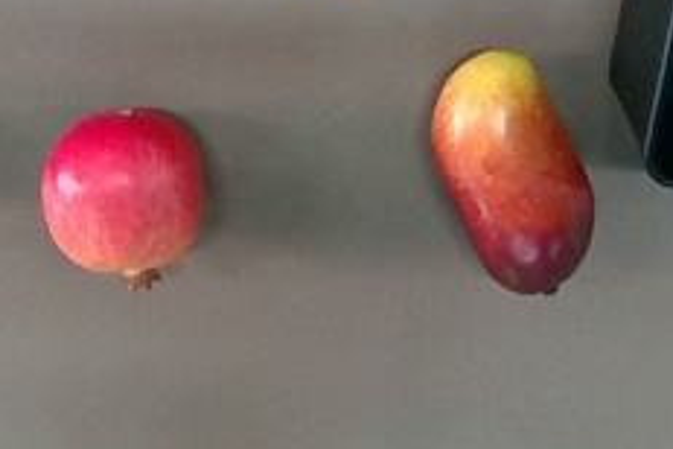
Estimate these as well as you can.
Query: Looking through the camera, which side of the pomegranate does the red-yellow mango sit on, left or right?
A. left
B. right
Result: B.
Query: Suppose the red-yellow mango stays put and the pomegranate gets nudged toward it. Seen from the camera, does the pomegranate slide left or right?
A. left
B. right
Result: B.
